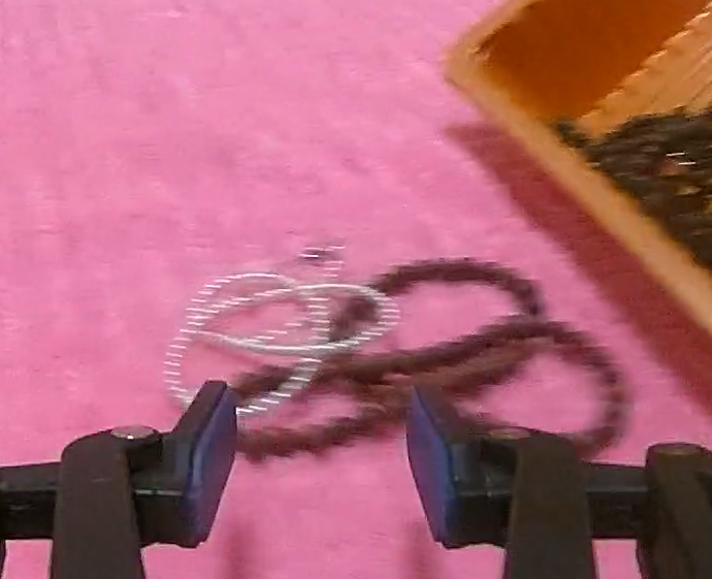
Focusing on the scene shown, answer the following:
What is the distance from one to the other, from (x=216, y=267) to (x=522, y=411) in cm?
11.2

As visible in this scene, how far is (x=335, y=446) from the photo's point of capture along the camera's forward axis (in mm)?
202

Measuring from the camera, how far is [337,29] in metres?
0.43

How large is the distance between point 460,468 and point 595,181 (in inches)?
7.09

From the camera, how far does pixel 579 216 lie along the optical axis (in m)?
0.29

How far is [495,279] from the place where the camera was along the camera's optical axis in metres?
0.26

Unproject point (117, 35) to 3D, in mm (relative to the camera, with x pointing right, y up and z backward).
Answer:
(-137, 144, -408)

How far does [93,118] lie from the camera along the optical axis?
33.4 cm

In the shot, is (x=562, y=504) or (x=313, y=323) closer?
(x=562, y=504)

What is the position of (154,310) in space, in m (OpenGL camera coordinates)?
(-0.064, -0.007, -0.239)

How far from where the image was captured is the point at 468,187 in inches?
12.00

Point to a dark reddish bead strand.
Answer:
(448, 352)

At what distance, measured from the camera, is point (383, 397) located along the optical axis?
217 millimetres

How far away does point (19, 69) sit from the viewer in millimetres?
374

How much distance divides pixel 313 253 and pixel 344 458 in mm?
89

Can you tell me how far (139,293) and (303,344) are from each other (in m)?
0.06

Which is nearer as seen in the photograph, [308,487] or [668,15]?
[308,487]

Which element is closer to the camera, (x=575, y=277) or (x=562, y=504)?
(x=562, y=504)
